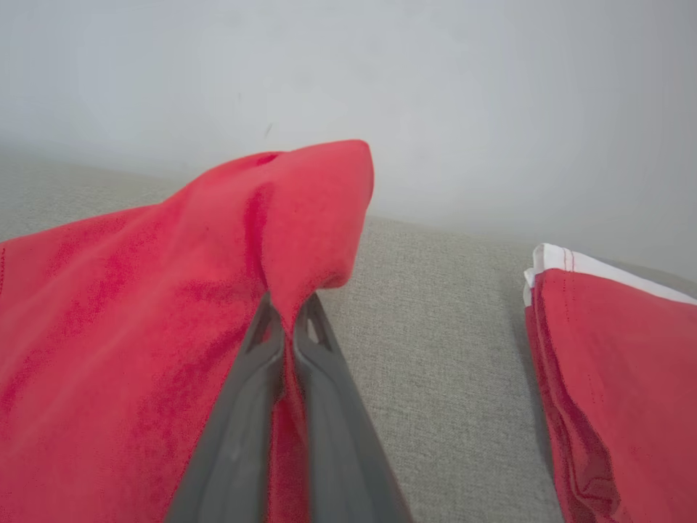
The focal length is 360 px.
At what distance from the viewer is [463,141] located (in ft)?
1.34

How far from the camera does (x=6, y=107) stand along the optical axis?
43.1 centimetres

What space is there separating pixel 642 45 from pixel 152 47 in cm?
46.9

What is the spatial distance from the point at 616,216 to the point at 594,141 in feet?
0.33

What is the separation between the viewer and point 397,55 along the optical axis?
0.36 metres

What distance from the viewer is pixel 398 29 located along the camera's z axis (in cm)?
35.1

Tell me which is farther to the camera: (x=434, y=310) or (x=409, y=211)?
(x=409, y=211)

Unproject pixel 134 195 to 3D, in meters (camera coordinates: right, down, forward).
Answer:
(-0.194, -0.061, 0.307)

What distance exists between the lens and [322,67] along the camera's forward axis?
377mm

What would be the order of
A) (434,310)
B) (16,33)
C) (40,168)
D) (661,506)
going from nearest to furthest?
(661,506) < (434,310) < (40,168) < (16,33)

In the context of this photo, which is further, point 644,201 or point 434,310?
point 644,201

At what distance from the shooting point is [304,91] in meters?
0.39

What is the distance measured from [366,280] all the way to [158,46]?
0.35m

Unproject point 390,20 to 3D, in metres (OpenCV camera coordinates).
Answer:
(0.037, -0.220, 0.347)

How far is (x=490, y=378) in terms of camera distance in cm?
20.8

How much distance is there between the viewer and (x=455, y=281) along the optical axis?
0.890ft

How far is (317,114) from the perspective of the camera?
0.41m

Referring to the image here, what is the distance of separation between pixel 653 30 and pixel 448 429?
0.38 metres

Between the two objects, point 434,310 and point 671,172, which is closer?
point 434,310

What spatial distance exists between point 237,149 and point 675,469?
0.46 m

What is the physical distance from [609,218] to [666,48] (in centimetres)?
17.2

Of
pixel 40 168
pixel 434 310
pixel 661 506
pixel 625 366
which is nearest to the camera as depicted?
pixel 661 506

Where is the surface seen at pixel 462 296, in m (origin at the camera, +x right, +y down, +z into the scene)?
(0.078, 0.025, 0.259)
